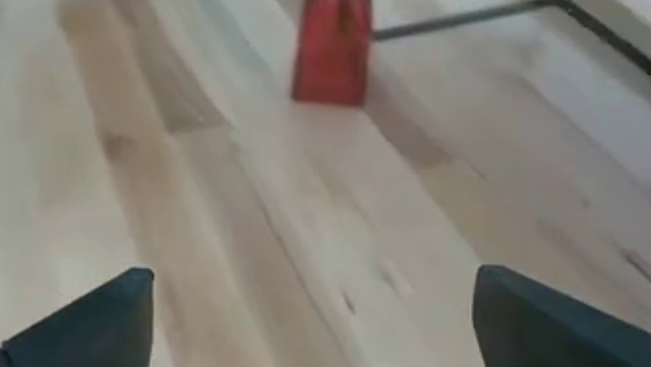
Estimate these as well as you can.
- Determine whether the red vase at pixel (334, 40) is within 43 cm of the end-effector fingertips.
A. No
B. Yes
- B
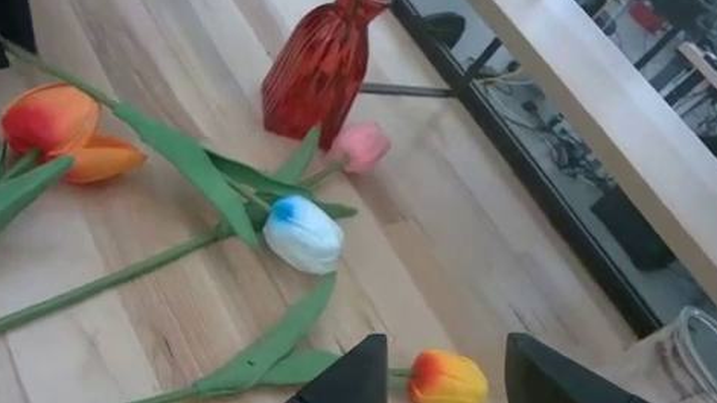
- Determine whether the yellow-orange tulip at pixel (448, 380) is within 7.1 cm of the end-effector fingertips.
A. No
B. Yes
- A
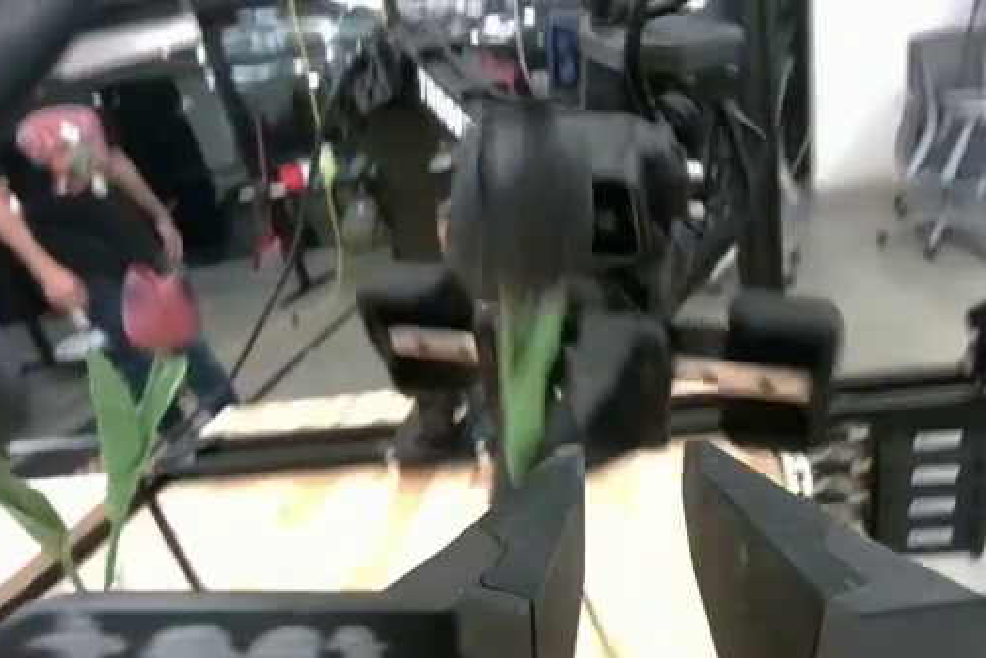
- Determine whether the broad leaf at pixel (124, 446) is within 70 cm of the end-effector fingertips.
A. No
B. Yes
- B
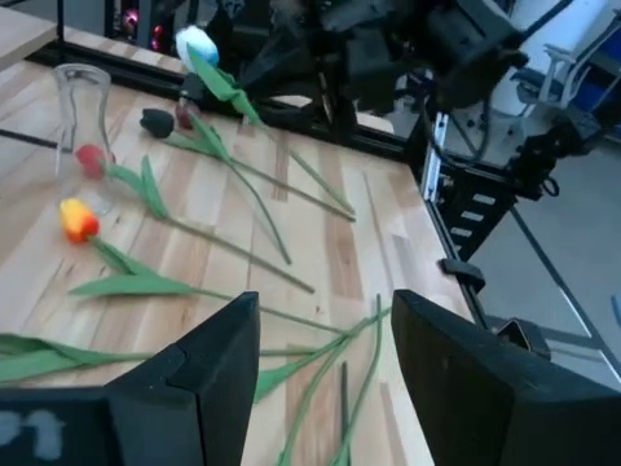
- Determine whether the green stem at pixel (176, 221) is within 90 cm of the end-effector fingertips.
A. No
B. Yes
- B
